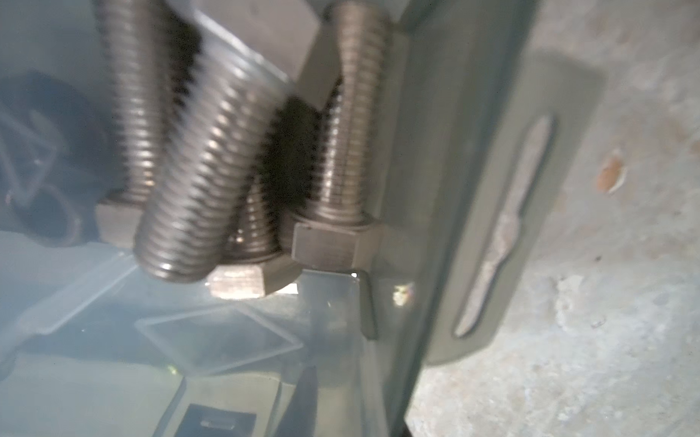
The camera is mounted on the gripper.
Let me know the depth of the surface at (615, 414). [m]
0.113 m.

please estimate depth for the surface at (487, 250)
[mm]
85 mm.

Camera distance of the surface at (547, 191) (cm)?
7.9 cm.

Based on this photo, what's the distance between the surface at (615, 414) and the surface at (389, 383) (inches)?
4.3 in.

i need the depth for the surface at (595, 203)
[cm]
8.0 cm.

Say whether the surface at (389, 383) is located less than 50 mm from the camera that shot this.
No.

